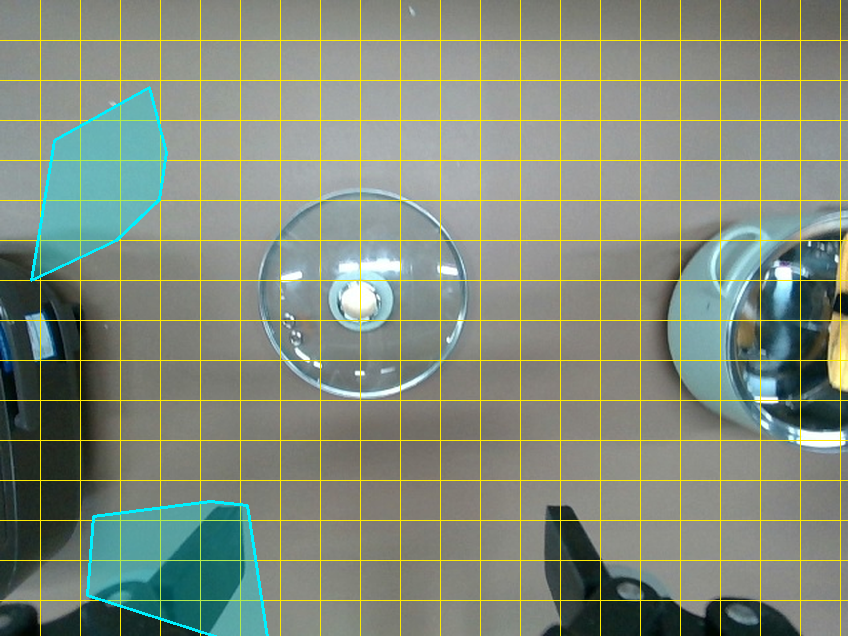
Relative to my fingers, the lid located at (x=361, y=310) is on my left.
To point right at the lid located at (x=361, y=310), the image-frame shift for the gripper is up.
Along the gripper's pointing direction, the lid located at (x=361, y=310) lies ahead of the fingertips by 380 millimetres.
